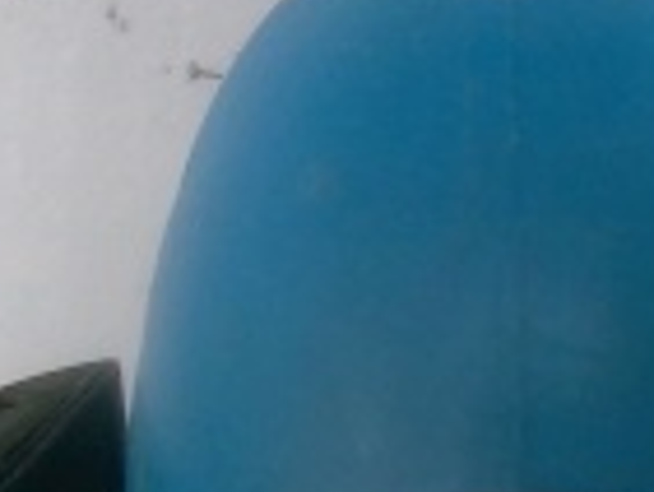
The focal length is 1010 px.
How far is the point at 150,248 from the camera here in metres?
0.233

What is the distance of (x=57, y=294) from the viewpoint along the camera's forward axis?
0.776ft

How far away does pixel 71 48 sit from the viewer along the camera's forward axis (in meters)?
0.228

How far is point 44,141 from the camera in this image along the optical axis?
23.2cm

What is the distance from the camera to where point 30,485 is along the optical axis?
83 millimetres

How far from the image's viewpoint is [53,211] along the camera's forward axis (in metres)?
0.234

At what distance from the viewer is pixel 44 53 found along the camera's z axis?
0.229 metres

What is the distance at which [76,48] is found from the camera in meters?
0.228

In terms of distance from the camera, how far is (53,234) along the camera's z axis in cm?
23.5
